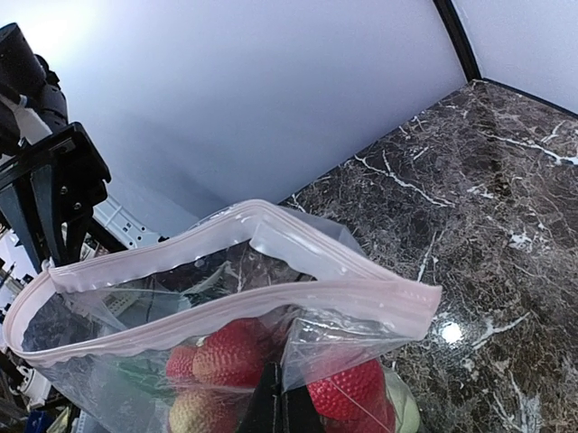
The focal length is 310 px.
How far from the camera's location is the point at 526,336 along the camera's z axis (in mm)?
221

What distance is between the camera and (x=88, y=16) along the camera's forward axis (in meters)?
0.459

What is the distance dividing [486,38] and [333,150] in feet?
1.421

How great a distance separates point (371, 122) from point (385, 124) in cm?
3.5

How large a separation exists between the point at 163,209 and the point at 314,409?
2.352 ft

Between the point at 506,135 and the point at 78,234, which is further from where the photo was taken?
the point at 506,135

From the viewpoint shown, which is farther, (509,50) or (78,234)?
(509,50)

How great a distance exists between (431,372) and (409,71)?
599mm

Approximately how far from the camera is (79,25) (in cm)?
46.5

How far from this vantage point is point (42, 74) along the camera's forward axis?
0.639ft

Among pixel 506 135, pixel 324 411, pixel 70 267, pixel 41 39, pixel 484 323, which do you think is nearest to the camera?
pixel 324 411

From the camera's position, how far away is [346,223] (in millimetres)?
512

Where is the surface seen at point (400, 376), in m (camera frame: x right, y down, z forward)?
(0.127, 0.169, 0.282)

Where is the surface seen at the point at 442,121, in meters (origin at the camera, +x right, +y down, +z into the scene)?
(0.321, -0.190, 0.535)

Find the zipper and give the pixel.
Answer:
(271,303)

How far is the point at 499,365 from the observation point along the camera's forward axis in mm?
221

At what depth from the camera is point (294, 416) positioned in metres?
0.063

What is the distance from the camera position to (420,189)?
0.454 meters
